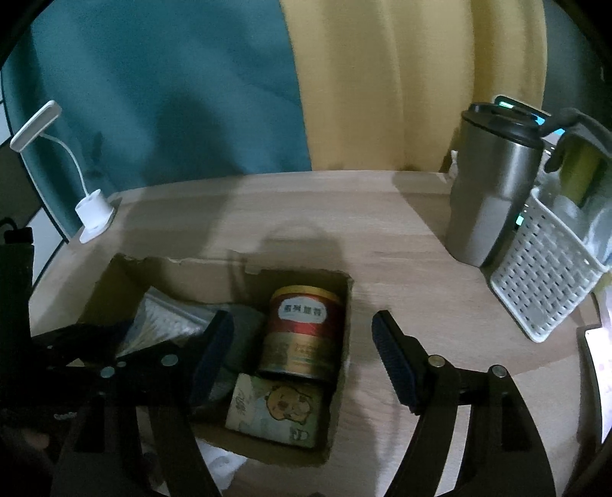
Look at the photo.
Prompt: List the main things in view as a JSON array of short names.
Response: ["table", "cardboard box", "can", "cartoon-print pack", "plastic-wrapped item", "desk lamp", "tumbler", "basket", "curtain", "gripper"]

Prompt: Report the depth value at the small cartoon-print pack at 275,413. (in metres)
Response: 0.127

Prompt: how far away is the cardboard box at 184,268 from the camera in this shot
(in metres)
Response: 0.189

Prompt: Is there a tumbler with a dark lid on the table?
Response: Yes, there is.

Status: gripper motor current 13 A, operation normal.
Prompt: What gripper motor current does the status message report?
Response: The gripper motor current is reported as 13 A.

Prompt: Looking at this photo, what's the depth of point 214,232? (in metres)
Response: 0.326

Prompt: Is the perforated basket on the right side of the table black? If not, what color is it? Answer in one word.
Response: White

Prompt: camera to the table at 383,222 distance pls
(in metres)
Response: 0.290

